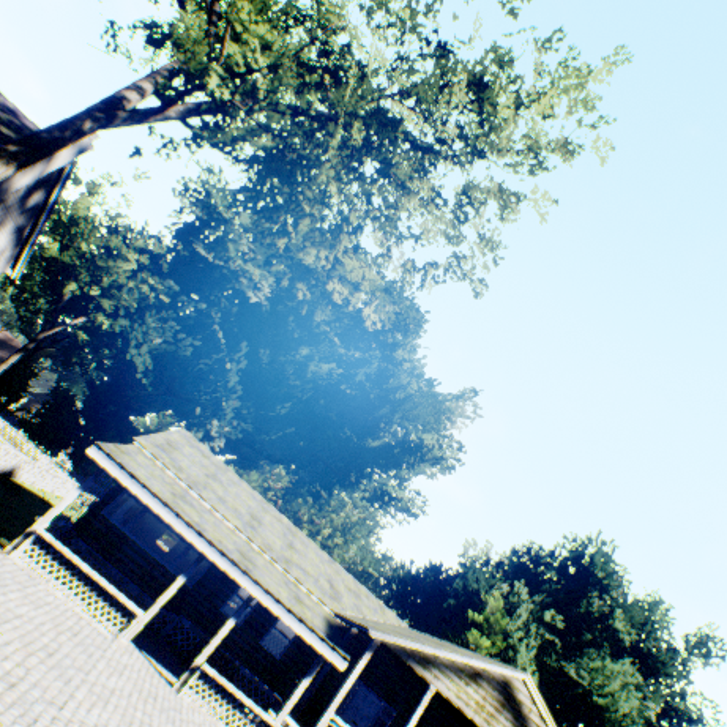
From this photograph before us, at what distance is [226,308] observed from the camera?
45156 mm

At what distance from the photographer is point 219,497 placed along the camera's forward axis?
69.0 ft

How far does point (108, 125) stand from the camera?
12.8 metres

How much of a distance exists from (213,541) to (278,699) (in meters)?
7.83

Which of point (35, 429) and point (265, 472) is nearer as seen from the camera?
point (35, 429)

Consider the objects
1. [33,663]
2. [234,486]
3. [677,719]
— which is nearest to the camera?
[33,663]

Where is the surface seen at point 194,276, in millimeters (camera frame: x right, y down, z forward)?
(-14471, -7474, 46141)

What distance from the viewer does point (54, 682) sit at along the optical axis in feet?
30.9

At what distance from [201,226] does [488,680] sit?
38.7 metres

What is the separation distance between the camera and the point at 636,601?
49.8 metres

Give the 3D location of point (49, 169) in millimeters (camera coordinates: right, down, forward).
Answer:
(-12794, -7952, 22551)

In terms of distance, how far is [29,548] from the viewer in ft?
48.8

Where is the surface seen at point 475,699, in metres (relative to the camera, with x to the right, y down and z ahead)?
(3.84, 11.42, 16.47)

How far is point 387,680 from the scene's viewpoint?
63.8 feet

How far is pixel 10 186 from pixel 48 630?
1768 centimetres

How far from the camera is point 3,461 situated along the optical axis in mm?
25347

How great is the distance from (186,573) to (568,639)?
153 ft

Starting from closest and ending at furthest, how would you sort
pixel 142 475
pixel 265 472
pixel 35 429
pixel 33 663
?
pixel 33 663
pixel 142 475
pixel 35 429
pixel 265 472

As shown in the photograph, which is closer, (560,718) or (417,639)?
(417,639)

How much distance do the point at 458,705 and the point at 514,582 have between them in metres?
35.8

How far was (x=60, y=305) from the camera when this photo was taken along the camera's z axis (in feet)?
136

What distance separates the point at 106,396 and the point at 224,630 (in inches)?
2006
